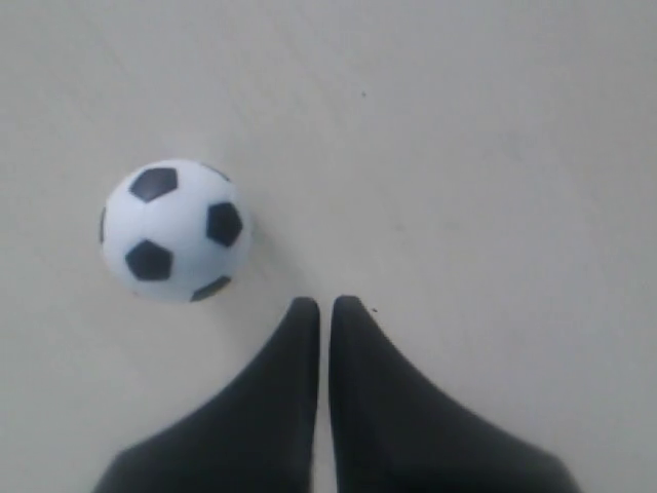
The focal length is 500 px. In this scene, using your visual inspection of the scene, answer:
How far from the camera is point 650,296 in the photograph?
0.457 feet

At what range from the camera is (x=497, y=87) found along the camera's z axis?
0.121 meters

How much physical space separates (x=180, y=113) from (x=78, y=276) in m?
0.062

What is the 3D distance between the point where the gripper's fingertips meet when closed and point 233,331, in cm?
4.7

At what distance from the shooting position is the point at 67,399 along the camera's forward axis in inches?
6.83

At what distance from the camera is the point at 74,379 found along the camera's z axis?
170mm

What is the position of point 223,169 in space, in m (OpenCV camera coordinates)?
(-0.028, -0.014, 0.135)

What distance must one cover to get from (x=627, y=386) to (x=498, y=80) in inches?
3.95

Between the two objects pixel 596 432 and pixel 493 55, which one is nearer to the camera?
pixel 493 55

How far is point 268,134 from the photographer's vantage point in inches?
5.14

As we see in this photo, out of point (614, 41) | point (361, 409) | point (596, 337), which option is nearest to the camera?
point (361, 409)

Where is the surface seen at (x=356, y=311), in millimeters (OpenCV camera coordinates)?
(6, 19, 106)

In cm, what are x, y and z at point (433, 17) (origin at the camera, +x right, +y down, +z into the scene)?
(2.5, -4.7, 11.7)

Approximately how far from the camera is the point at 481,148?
0.127 meters

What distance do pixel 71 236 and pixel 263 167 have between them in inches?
2.43

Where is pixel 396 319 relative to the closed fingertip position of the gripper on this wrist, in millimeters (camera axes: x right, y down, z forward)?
(19, -3, 29)

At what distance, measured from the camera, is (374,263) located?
142 mm

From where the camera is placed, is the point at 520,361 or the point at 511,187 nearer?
the point at 511,187

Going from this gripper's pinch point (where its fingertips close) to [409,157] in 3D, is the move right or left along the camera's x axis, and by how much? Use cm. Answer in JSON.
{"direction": "right", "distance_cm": 2.0}

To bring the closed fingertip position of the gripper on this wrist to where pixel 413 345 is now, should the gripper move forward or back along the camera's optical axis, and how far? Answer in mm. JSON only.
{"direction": "forward", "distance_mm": 32}

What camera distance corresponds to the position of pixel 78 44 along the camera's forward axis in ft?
0.415

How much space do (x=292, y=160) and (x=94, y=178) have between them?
0.055 m

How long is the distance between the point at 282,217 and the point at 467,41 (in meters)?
0.064

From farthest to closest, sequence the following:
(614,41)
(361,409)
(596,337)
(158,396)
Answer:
(158,396) → (596,337) → (614,41) → (361,409)

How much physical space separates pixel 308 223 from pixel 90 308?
75 mm

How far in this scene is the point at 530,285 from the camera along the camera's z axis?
0.141 metres

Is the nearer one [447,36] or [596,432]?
[447,36]
